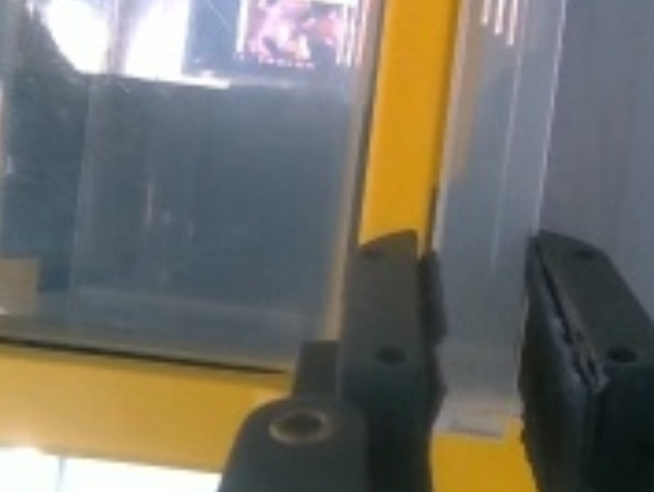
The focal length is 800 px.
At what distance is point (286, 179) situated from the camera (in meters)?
0.138

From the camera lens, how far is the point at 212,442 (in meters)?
0.138

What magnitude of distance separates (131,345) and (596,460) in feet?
0.274

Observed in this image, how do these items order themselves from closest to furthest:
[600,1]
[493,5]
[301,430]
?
1. [301,430]
2. [493,5]
3. [600,1]

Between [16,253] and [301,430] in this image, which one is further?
[16,253]

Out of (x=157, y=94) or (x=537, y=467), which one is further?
(x=157, y=94)

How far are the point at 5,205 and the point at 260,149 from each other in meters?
0.045

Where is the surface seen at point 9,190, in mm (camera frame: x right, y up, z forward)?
(-55, 10, 144)

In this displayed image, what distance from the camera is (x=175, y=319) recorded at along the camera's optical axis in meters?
0.137

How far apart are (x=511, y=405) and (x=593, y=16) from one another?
0.065 metres

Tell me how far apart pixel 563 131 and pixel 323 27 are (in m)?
0.046

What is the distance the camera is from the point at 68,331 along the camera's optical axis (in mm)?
139

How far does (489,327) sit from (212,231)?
0.183 feet

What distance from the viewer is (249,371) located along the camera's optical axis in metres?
0.129

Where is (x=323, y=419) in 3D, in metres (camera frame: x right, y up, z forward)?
(0.000, -0.015, 0.071)

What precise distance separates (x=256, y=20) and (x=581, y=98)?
5.8cm

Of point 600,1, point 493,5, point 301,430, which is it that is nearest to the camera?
point 301,430

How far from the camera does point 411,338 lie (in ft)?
0.263

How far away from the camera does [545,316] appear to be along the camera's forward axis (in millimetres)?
89

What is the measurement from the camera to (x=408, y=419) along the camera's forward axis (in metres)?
0.075

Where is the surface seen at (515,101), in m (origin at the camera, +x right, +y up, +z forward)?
(0.024, 0.019, 0.102)

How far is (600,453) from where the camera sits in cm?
7.4
